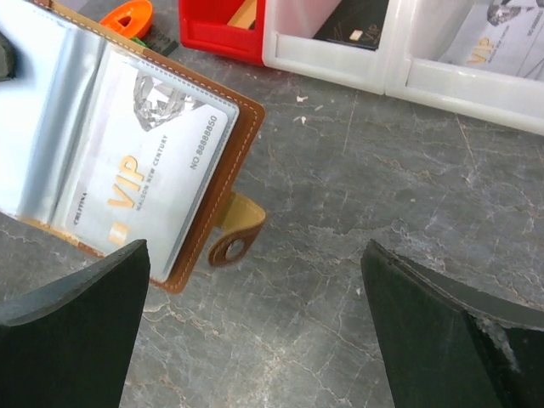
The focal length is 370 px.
Depth comparison between the point at x=444, y=260 and the point at x=329, y=23: which is farther?
The point at x=329, y=23
Is it the case that the point at x=529, y=121 is closer to the camera than the point at x=78, y=362? (yes/no)
No
What's the range from the camera to the point at x=242, y=326, in mm?
Around 266 millimeters
How far does the point at x=512, y=98 lie from the point of view of this shot, in mm?
Around 229 millimeters
what depth is the point at x=170, y=337 at
Measure in mm.
Around 282 millimeters
